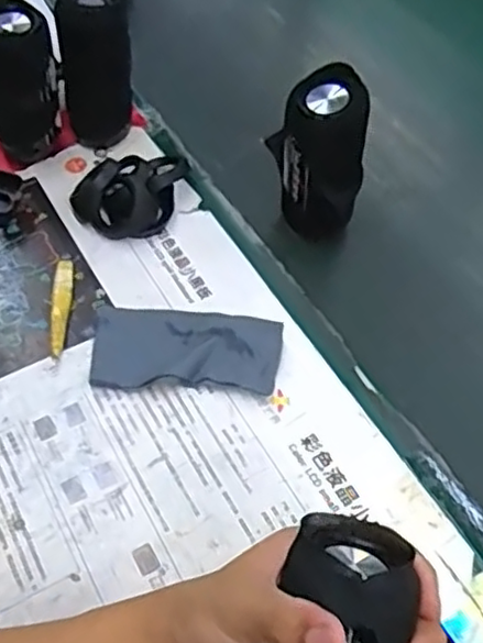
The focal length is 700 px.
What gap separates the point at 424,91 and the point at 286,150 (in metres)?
0.630

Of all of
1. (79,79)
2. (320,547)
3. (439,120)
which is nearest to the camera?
(320,547)

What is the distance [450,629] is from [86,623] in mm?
236

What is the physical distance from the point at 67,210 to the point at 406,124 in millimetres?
715

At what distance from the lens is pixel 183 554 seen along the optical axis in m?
0.487

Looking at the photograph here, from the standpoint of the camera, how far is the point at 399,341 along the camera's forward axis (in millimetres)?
699

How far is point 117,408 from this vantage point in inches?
21.87

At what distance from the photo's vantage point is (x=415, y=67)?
44.90 inches

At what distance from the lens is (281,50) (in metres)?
1.263

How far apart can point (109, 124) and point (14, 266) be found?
7.27 inches

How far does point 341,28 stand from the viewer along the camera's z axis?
3.886 ft

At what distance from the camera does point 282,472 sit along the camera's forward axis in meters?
0.530

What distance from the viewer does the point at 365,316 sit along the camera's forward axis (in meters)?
0.707

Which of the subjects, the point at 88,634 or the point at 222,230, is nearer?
the point at 88,634

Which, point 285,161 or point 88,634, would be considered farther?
point 285,161

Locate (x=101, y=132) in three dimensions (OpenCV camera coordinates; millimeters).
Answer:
(-146, -194, 725)

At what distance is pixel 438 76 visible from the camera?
44.90 inches

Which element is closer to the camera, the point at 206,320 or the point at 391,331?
the point at 206,320

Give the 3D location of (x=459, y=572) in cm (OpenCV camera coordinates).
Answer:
(14.5, 17.1, 49.2)

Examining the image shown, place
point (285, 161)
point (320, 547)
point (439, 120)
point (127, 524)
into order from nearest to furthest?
1. point (320, 547)
2. point (127, 524)
3. point (285, 161)
4. point (439, 120)

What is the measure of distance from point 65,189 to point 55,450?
282mm

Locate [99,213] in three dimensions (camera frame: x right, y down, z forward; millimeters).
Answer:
(-136, -101, 663)

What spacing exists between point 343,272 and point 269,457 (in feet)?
0.788
